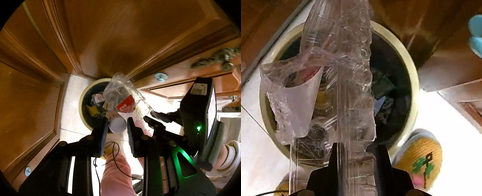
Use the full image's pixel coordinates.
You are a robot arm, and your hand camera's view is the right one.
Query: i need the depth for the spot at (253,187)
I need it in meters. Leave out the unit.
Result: 0.565
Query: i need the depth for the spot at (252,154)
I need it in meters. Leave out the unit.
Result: 0.568
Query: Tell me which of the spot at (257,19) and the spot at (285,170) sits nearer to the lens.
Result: spot at (257,19)
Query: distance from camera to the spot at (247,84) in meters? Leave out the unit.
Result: 0.563
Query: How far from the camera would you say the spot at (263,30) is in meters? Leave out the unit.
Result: 0.508
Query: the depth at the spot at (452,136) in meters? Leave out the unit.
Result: 0.539
